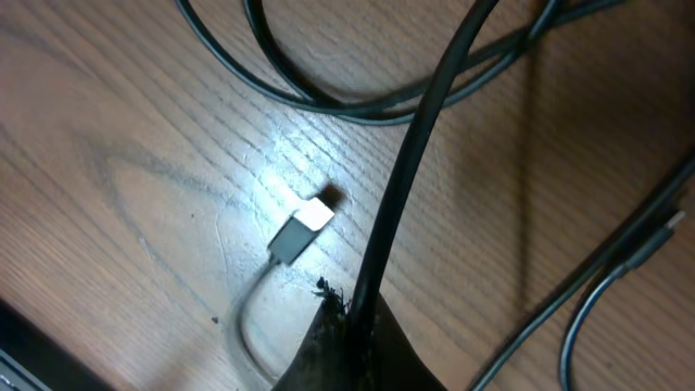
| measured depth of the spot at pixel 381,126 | 14.3 centimetres |
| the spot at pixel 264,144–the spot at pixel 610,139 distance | 13.5 centimetres |
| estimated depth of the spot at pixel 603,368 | 15.0 centimetres |
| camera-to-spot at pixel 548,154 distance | 13.0 centimetres |
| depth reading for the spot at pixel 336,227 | 16.3 centimetres |
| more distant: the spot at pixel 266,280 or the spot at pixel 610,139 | the spot at pixel 266,280 |
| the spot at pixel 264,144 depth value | 15.9 centimetres |
